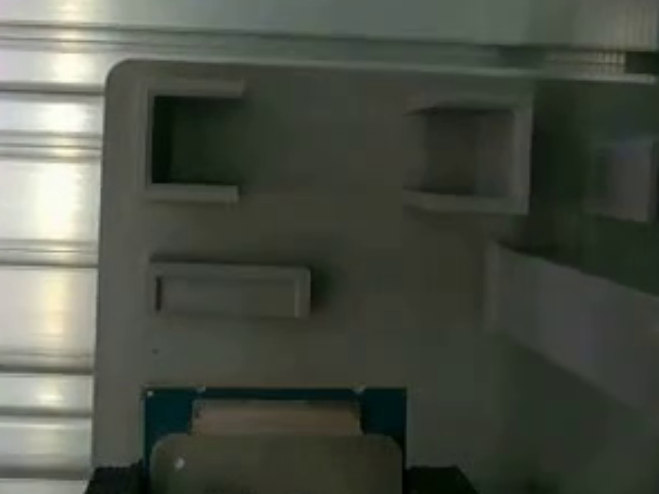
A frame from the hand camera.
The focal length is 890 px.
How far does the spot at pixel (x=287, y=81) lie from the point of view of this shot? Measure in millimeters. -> 315 mm
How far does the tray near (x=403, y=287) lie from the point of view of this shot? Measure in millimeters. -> 330 mm
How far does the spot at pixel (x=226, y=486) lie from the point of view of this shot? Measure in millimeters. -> 144 mm
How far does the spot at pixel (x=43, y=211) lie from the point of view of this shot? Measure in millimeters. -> 313 mm
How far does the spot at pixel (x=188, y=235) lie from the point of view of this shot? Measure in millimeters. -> 316 mm
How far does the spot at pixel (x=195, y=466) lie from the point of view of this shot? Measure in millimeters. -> 143 mm
